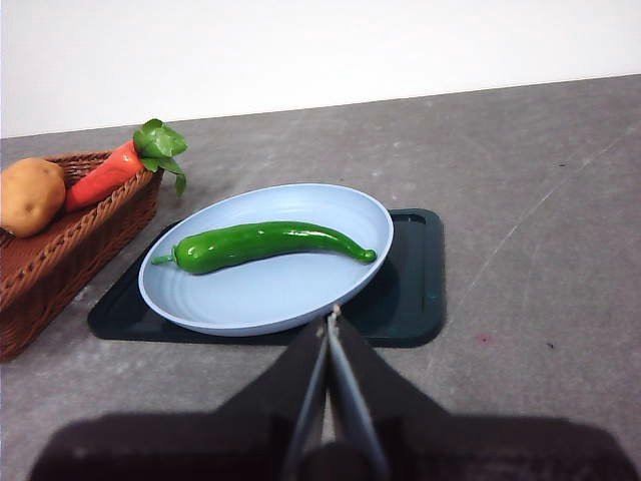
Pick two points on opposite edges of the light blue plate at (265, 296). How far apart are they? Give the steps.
Real span ≈ 18.8 cm
Opposite edges: (141, 292), (393, 229)
Apparent span = √((393 - 141)² + (292 - 229)²) = 260 px
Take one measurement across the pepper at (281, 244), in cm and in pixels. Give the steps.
Real span ≈ 14.3 cm
Opposite edges: (173, 251), (352, 240)
Apparent span = √((352 - 173)² + (251 - 240)²) = 179 px
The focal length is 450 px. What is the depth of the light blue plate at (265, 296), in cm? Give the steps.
Distance from the camera = focal length · real span / apparent span = 450 · 18.8 / 260 = 32.5 cm
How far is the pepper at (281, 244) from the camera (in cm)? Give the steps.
Distance from the camera = focal length · real span / apparent span = 450 · 14.3 / 179 = 35.9 cm
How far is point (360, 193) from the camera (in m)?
0.392
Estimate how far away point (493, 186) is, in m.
0.435
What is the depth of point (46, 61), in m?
0.786
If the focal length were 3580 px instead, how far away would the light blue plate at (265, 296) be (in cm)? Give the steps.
Distance from the camera = focal length · real span / apparent span = 3580 · 18.8 / 260 = 258.9 cm
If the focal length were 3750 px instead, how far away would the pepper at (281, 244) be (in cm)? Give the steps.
Distance from the camera = focal length · real span / apparent span = 3750 · 14.3 / 179 = 299.6 cm
